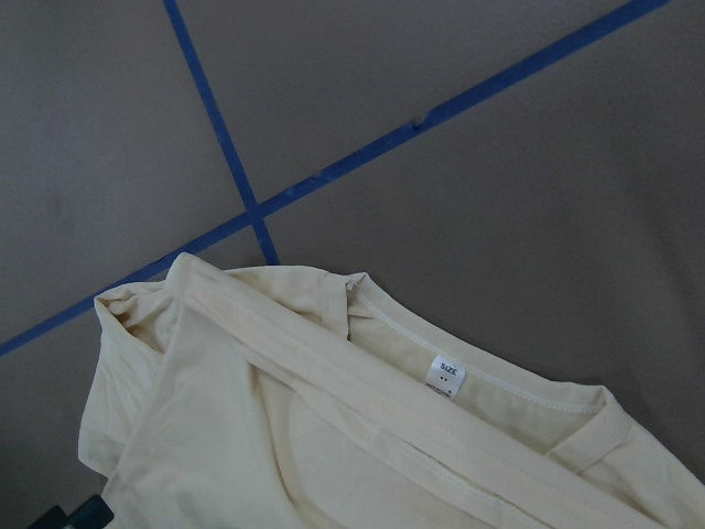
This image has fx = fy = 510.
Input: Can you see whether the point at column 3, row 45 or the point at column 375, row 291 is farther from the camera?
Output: The point at column 3, row 45
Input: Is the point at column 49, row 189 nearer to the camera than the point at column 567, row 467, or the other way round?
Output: The point at column 567, row 467
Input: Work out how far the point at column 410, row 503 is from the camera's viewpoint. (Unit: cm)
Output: Approximately 32 centimeters
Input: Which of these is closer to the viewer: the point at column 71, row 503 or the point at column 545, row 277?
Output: The point at column 545, row 277
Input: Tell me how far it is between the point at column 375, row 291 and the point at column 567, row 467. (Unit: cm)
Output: Approximately 15 centimeters
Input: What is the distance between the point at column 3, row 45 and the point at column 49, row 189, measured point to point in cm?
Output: Approximately 14 centimeters
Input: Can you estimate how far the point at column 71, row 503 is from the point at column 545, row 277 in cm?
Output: Approximately 44 centimeters
